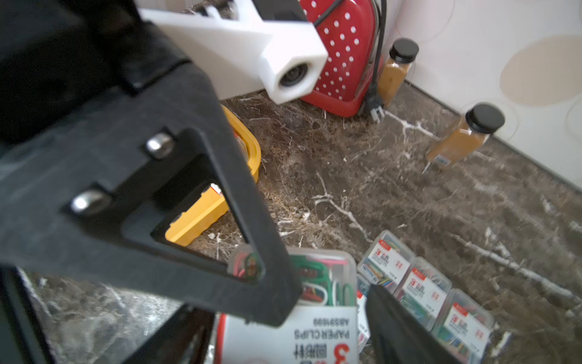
Prompt: Say the depth of the point at (319, 245). Round it.
Response: 31 centimeters

Prompt: Quick check: how far is the point at (319, 245) from the point at (426, 40)? Round it.
Response: 44 centimeters

Prompt: Camera distance of the point at (353, 351)? Round it.
Response: 7 centimeters

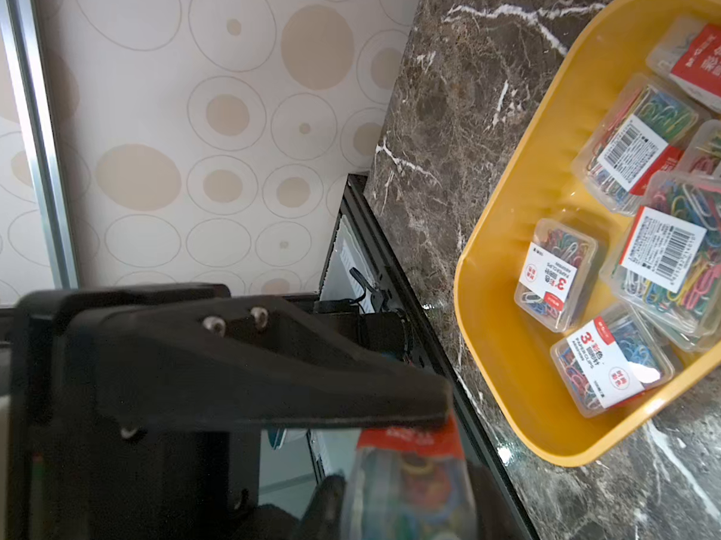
Prompt: Say the depth of the point at (493, 281). Round it.
Response: 33 centimeters

Prompt: Quick check: how far is the point at (493, 281) from the point at (166, 133)? Round it.
Response: 50 centimeters

Prompt: Camera distance of the point at (166, 133)? Round it.
Response: 59 centimeters

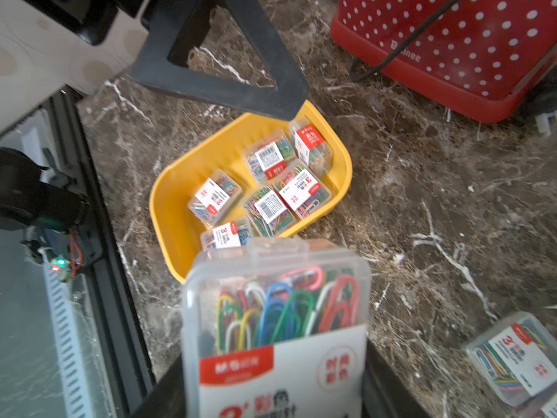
Prompt: Say the depth of the point at (123, 187). Round it.
Response: 41 centimeters

Prompt: Quick check: how far is the point at (15, 259) from the point at (123, 187)? Round it.
Response: 23 centimeters

Prompt: Camera distance of the point at (305, 15)? Round it.
Response: 43 centimeters

